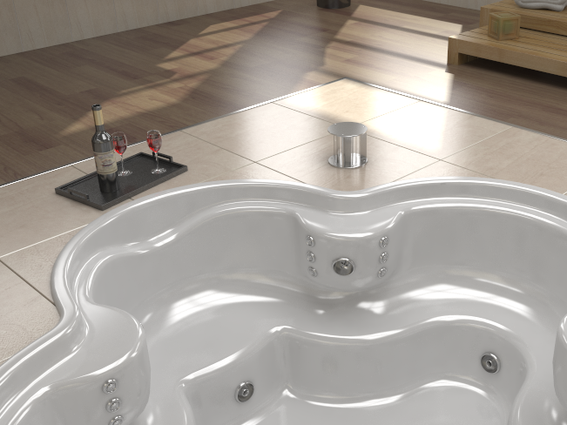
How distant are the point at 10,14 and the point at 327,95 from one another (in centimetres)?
195

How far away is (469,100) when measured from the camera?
3.51 m

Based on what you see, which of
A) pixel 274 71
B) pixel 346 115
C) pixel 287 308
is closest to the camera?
pixel 287 308

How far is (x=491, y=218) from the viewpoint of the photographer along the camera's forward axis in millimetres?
2666

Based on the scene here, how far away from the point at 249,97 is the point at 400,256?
51.7 inches

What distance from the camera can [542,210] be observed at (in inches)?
102

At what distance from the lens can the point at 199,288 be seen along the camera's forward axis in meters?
2.82

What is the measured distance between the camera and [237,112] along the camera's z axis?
3480 mm

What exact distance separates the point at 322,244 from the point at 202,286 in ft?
1.72

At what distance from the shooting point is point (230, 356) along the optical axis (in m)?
2.54

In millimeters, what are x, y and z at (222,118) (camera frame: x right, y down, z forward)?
(-265, -415, 3430)

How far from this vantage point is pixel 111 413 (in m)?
2.01

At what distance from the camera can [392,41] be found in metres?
4.49

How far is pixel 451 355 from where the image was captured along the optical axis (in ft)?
8.88

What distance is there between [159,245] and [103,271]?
29cm

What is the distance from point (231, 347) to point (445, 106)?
1.55 m

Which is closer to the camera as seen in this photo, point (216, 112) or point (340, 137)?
point (340, 137)

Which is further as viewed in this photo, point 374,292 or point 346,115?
point 346,115

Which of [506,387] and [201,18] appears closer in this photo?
[506,387]

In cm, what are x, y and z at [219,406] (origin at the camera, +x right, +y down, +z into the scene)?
(-21, 63, 254)

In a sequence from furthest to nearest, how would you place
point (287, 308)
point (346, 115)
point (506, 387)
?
point (346, 115), point (287, 308), point (506, 387)

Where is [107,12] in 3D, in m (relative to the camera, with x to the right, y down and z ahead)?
(-1.06, -1.21, 4.80)

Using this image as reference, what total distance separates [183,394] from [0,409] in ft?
2.21
